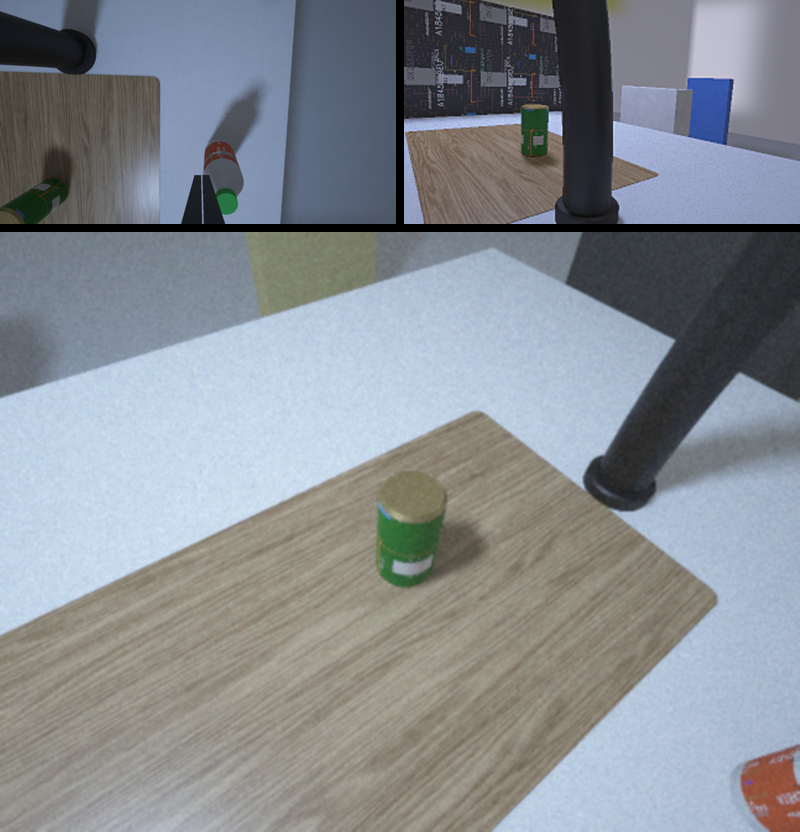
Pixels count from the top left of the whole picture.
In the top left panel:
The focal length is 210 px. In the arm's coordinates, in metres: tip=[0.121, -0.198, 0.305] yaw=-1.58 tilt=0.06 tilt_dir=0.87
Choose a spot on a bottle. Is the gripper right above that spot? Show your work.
Bottle: at (223, 174)
Spot straight below the gripper: (206, 114)
Gap right in the image: about 0.026 m
Gap up in the image: about -0.065 m
Image right, in the arm's axes = (cos(yaw), sin(yaw)) = (cos(-1.58), sin(-1.58)) = (-0.009, -1.000)
Image up, in the arm's axes = (-sin(yaw), cos(yaw)) = (1.000, -0.009)
Move = gap right * image right + gap up * image up = 0.026 * (-0.009, -1.000) + (-0.065) * (1.000, -0.009) = (-0.065, -0.025) m
Goal = tip + move = (0.121, -0.198) + (-0.065, -0.025) = (0.056, -0.223) m
Distance to move = sqrt((-0.065)^2 + (-0.025)^2) = 0.070 m
Lined up (within 0.02 m)? 0.070 >= 0.02, so no
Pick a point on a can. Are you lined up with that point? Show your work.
Can: at (34, 203)
Spot straight below the gripper: (206, 114)
Gap right in the image: about -0.332 m
Gap up in the image: about -0.154 m
Image right, in the arm's axes = (cos(yaw), sin(yaw)) = (cos(-1.58), sin(-1.58)) = (-0.009, -1.000)
Image up, in the arm's axes = (-sin(yaw), cos(yaw)) = (1.000, -0.009)
Move = gap right * image right + gap up * image up = -0.332 * (-0.009, -1.000) + (-0.154) * (1.000, -0.009) = (-0.151, 0.333) m
Goal = tip + move = (0.121, -0.198) + (-0.151, 0.333) = (-0.030, 0.135) m
Distance to move = sqrt((-0.151)^2 + 0.333^2) = 0.366 m
Lined up (within 0.02 m)? 0.366 >= 0.02, so no
